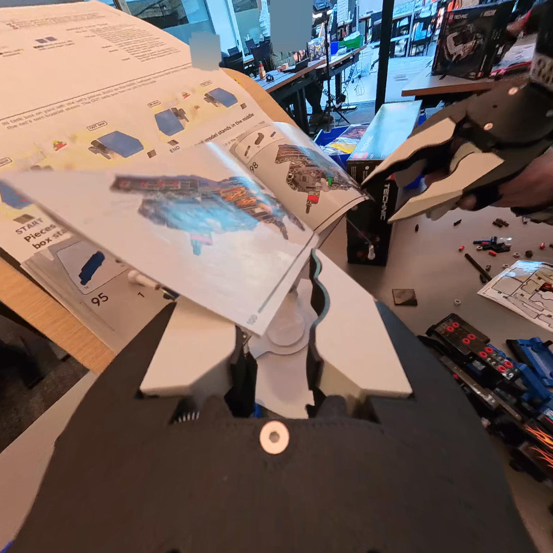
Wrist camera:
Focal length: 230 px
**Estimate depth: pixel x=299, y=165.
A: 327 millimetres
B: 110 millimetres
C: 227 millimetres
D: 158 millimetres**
C: 227 millimetres

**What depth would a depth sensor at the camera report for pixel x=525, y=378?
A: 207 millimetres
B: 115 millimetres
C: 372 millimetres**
A: 207 millimetres

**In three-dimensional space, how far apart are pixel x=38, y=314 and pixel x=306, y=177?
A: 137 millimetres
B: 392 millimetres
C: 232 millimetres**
C: 232 millimetres

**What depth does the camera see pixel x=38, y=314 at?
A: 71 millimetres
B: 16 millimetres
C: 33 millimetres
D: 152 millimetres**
D: 152 millimetres

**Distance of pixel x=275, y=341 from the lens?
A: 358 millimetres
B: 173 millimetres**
A: 358 millimetres

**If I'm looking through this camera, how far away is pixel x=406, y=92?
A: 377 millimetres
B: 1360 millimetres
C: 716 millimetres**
B: 1360 millimetres

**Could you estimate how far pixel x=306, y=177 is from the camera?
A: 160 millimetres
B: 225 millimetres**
B: 225 millimetres

